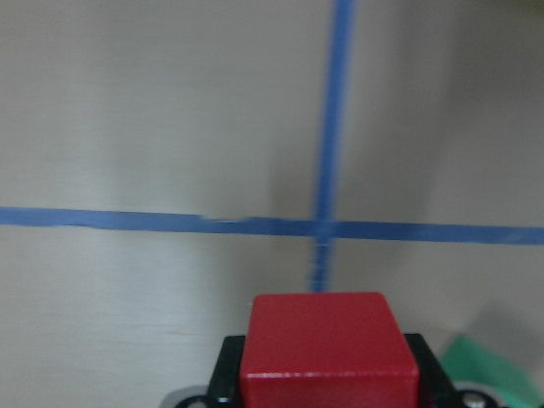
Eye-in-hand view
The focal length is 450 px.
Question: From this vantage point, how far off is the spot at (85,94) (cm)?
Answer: 23.3 centimetres, roughly.

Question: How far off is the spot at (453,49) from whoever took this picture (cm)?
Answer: It's about 22.4 centimetres away.

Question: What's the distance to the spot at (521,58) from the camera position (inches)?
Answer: The spot at (521,58) sits about 8.8 inches away.

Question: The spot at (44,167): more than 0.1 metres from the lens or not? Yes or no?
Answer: Yes

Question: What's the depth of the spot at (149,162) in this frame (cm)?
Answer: Maybe 24.1 centimetres.

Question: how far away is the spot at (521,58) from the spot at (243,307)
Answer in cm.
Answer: About 20.0 centimetres, straight-line.

